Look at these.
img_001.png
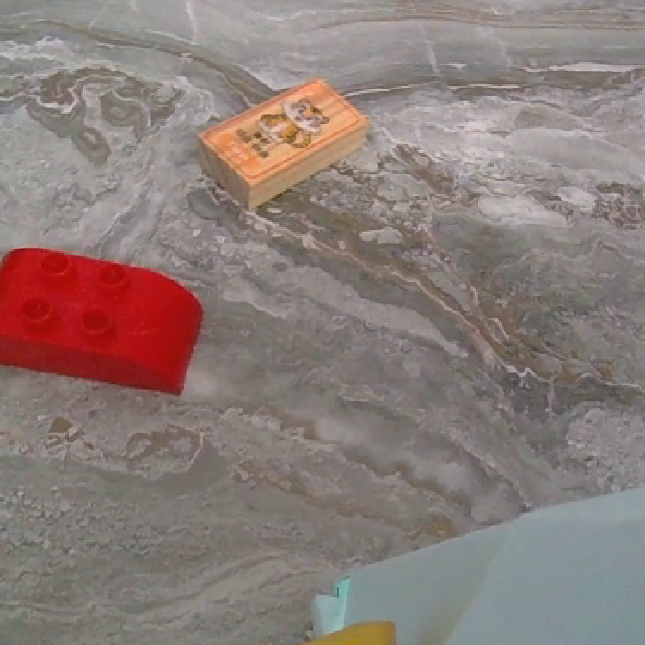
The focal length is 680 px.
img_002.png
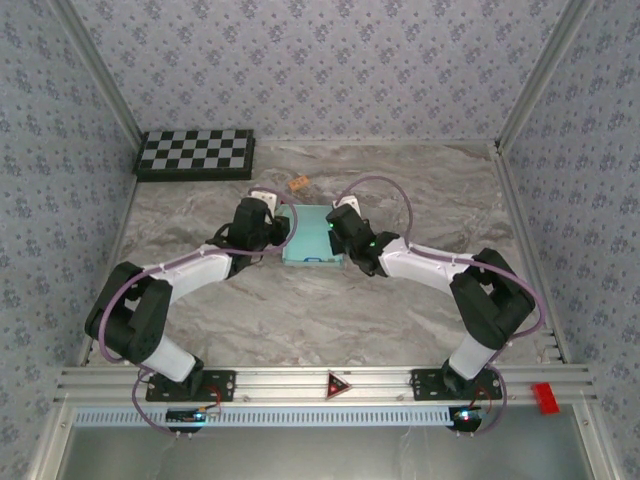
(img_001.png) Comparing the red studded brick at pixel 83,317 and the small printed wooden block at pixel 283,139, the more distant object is the small printed wooden block.
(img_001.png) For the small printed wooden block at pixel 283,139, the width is 32 mm.
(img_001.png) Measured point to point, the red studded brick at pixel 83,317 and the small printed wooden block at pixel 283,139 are 104 mm apart.
